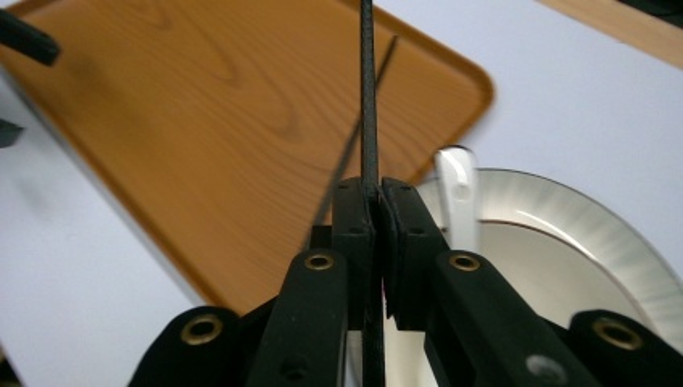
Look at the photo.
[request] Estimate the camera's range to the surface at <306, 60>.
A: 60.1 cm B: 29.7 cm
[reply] B
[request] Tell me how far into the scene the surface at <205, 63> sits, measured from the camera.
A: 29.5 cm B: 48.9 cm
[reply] A
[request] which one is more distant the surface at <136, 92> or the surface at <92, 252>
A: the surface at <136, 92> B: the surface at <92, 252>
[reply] A
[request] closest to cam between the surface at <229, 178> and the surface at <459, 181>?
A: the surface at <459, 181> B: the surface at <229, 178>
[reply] A
